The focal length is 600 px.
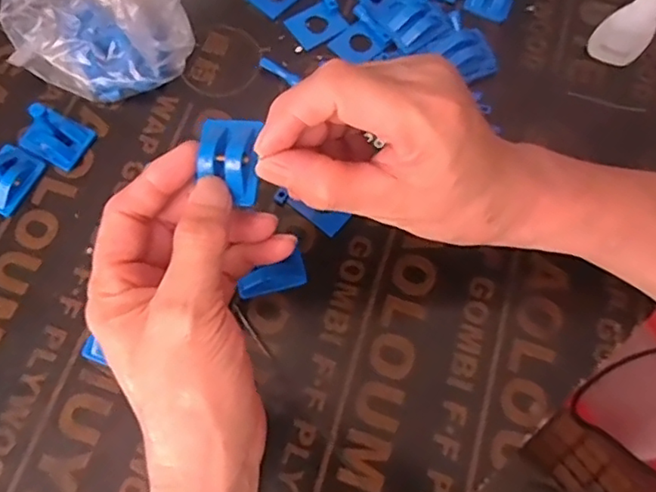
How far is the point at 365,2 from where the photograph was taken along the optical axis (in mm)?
464

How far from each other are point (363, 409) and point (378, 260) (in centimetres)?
9.3

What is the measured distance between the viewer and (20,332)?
14.30 inches

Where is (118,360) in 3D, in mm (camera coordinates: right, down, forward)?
(-95, 52, 267)

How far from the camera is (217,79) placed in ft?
1.420

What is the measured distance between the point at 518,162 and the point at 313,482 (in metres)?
0.209

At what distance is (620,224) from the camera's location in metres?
0.333

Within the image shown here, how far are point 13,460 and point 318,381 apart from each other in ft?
0.596

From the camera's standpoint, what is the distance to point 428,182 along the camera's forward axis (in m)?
0.283

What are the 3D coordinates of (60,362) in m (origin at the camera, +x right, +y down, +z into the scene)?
(-0.165, 0.071, 0.362)

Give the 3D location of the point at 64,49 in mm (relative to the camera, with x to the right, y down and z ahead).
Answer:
(-185, -138, 400)

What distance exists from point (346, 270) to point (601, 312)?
0.164 metres

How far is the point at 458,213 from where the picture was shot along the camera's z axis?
0.298 meters

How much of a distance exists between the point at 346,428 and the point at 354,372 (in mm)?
33

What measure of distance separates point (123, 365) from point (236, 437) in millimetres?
59

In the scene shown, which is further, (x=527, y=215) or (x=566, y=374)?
(x=566, y=374)

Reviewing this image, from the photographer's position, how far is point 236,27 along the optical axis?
0.444 metres

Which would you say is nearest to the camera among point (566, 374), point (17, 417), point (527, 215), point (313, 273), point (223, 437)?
point (223, 437)

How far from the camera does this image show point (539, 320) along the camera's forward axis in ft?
1.316

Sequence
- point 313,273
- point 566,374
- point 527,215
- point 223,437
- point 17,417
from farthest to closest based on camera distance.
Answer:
point 313,273 > point 566,374 > point 17,417 > point 527,215 > point 223,437

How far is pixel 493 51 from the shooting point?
45.7 cm

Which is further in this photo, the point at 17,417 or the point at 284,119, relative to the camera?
the point at 17,417
